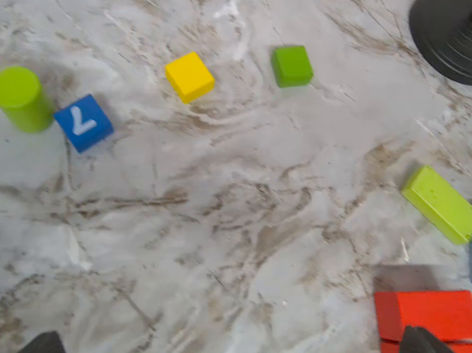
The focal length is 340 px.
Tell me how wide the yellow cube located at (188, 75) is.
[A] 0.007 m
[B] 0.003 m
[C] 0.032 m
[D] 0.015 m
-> C
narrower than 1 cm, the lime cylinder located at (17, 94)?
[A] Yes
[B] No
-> B
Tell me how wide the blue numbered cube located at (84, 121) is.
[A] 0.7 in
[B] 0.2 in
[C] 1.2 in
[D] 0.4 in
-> C
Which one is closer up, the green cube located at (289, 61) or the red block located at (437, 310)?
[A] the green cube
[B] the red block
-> B
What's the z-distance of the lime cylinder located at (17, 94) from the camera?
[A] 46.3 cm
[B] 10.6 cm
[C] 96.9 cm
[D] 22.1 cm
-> D
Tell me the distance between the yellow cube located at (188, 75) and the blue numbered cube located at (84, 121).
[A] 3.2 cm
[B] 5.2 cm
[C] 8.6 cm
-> C
